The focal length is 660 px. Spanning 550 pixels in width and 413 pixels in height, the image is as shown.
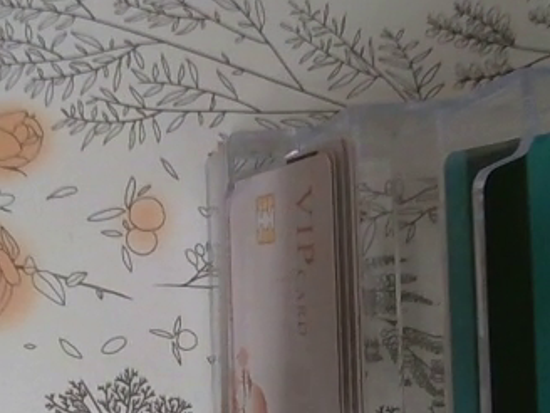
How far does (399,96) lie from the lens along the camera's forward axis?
0.19 metres

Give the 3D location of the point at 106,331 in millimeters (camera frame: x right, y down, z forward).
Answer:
(-47, 35, 178)

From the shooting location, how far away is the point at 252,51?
189mm

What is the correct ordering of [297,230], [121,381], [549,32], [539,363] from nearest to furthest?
[539,363]
[297,230]
[121,381]
[549,32]

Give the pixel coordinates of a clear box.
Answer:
(413, 185)

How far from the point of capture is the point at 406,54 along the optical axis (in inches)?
7.59

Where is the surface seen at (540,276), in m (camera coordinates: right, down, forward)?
(0.046, 0.012, 0.118)

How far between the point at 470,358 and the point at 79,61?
129mm

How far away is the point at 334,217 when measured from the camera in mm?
132

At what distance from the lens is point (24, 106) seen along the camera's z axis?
0.18 m

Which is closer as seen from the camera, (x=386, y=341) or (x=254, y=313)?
(x=254, y=313)

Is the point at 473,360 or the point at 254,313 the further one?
the point at 254,313

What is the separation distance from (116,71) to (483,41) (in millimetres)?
105

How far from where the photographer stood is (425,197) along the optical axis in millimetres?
188

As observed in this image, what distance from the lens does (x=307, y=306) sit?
0.14 metres

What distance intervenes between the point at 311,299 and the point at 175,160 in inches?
2.67

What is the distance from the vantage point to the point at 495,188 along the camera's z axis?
127mm

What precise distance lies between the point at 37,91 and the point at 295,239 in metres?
0.09
